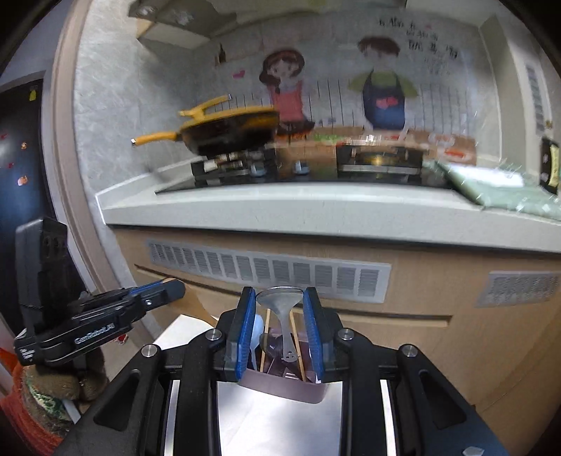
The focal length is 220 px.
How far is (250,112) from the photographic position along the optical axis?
45.8 cm

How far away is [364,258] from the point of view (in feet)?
1.033

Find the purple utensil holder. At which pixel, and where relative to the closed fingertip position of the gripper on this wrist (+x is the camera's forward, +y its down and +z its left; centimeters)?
(284, 388), offset (16.9, 21.5, -0.8)

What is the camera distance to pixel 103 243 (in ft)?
1.777

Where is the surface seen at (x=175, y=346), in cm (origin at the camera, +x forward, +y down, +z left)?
(44.1, 26.8, 25.7)

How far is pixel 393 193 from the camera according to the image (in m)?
0.256

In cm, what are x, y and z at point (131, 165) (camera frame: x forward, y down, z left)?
(61.7, -26.2, 53.6)

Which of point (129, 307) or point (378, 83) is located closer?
point (129, 307)

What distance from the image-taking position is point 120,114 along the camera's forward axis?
1.700ft

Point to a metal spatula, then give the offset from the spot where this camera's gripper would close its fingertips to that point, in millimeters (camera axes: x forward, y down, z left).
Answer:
(281,309), offset (-7, 6, 0)

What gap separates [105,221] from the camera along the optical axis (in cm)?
54.1

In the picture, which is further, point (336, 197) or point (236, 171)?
point (236, 171)

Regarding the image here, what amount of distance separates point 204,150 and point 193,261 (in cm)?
31.2

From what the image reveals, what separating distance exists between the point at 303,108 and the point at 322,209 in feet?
2.151

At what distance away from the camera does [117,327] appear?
0.356ft

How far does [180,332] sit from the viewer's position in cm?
48.2

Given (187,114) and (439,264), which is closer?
(439,264)

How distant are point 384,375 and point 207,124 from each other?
0.559m

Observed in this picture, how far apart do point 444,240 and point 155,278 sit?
722mm
